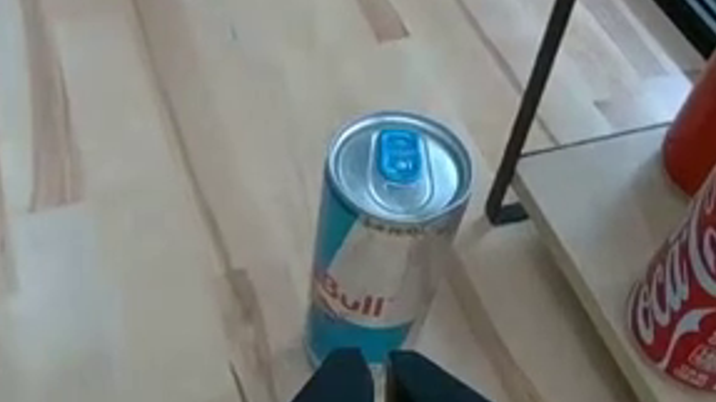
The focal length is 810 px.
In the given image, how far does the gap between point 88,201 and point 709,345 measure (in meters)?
0.306

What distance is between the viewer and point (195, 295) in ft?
1.304

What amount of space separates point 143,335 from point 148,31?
22.1 centimetres

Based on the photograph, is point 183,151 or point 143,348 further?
point 183,151

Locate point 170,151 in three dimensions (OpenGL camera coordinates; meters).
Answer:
(-0.106, 0.028, -0.455)

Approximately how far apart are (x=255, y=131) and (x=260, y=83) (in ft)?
0.132

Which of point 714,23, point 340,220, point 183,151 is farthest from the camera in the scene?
point 714,23

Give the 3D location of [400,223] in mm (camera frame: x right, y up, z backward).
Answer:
(14, -8, -275)

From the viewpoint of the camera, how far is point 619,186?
0.411 metres

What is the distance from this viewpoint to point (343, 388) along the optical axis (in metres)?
0.089

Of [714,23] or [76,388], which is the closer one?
[76,388]

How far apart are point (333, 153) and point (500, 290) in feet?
0.547

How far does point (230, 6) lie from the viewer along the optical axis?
54.0 centimetres

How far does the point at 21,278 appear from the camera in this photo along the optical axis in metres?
0.392

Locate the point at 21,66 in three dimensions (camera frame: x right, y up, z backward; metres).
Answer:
(-0.204, 0.081, -0.484)

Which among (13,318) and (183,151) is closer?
(13,318)

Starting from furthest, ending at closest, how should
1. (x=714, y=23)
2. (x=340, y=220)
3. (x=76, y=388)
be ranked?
(x=714, y=23) → (x=76, y=388) → (x=340, y=220)

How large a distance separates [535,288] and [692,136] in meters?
0.105

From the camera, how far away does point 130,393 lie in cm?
36.2

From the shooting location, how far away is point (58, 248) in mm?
406

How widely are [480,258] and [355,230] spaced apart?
0.164 meters

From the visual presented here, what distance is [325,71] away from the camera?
0.510 m

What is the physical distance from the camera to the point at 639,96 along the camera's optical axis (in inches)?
20.75
